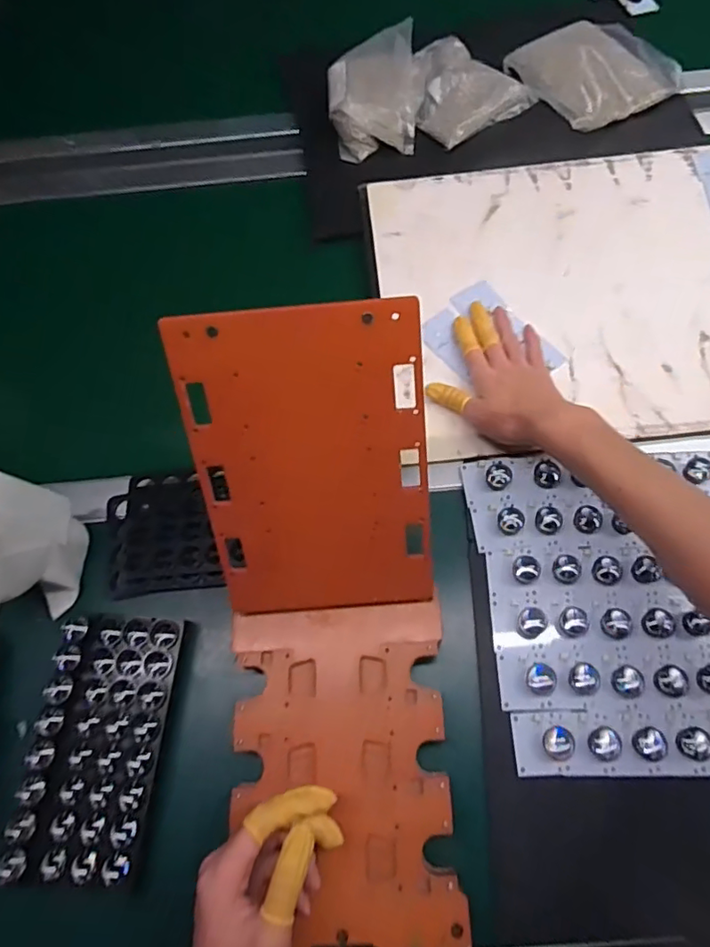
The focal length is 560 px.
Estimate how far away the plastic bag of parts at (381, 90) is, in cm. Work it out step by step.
Endpoints: (408, 17), (408, 155)
True span ≈ 17.4 cm
Span in pixels = 155 - 17 = 138 px
Distance from the camera = focal length × true span / span in pixels = 560 × 17.4 / 138 = 70.6 cm
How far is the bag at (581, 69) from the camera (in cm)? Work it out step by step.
Endpoints: (504, 59), (679, 89)
True span ≈ 22.7 cm
Span in pixels = √((679 - 504)² + (89 - 59)²) = 178 px
Distance from the camera = focal length × true span / span in pixels = 560 × 22.7 / 178 = 71.4 cm
